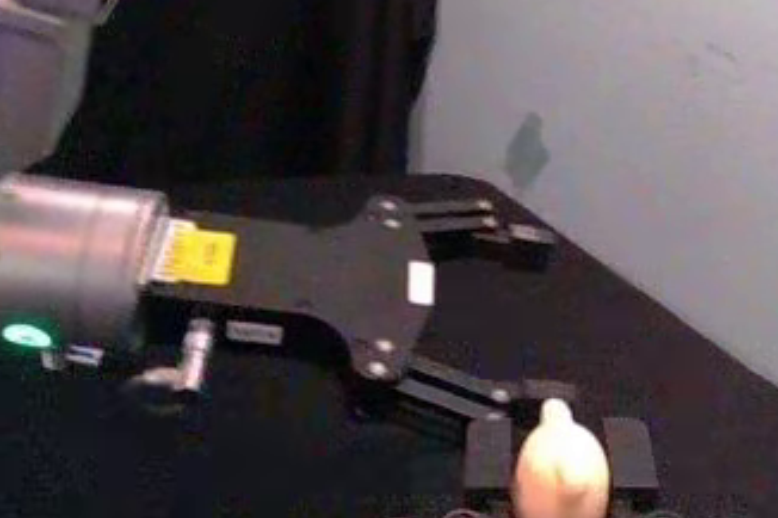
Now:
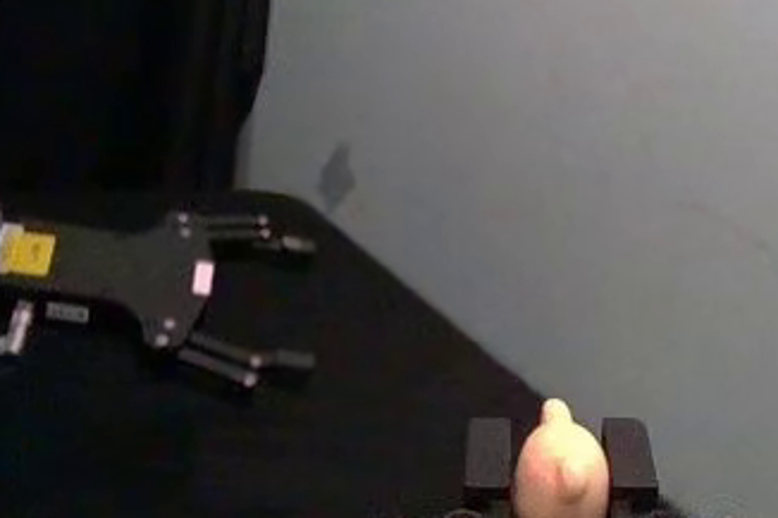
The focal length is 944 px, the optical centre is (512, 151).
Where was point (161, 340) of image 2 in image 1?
[375, 368]
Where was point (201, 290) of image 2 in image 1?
[420, 299]
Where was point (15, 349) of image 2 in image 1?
[192, 383]
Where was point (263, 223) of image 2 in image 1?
[485, 209]
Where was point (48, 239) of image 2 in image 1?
[226, 238]
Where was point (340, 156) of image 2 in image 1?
[529, 130]
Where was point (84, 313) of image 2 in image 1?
[276, 334]
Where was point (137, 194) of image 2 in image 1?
[310, 182]
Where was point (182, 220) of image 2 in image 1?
[387, 209]
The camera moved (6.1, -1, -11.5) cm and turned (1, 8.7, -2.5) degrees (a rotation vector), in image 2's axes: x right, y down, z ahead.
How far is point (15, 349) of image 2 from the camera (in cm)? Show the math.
In image 1: (192, 383)
Lens distortion: small
With the camera's turn undone = (192, 383) rotated by (-1, -8.7, 2.5) degrees = (9, 399)
Shift in y = 399 - 349 = 50 px
Pixels from centre = 399 - 151 = 248 px
Depth = (focal length * move down - pixels from centre * move ahead) / shift = (944 * (-1) - 248 * (-11.5)) / 50 = (-944 - (-2852)) / 50 = 1908 / 50 = 38.2 cm
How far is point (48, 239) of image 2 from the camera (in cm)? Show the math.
In image 1: (226, 238)
Lens distortion: small
With the camera's turn undone = (226, 238) rotated by (-1, -8.7, 2.5) degrees = (56, 244)
Shift in x = 56 - 48 = 8 px, too small to triangulate
Depth: about 43.1 cm
